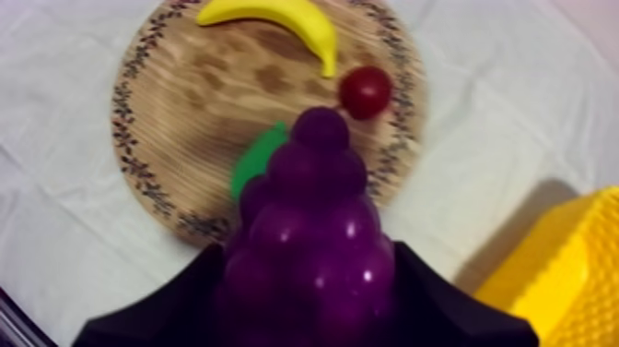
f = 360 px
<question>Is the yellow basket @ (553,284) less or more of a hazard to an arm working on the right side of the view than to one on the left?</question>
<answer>more</answer>
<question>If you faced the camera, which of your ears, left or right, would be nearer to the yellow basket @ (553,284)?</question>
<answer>left</answer>
